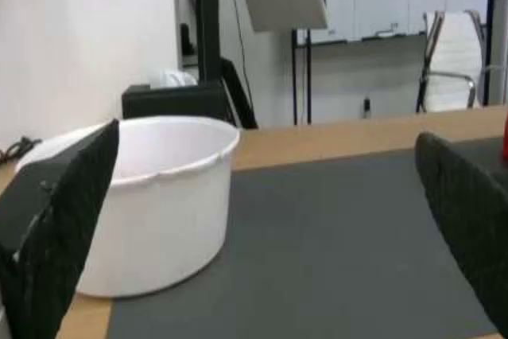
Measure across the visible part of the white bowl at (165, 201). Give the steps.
Physical size ≈ 20.3 cm
Endpoints: (142, 292), (188, 118)
Apparent size = √((188 - 142)² + (292 - 118)²) = 180 px
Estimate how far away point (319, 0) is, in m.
1.829
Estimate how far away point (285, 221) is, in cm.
48.0
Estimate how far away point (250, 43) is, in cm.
302.0
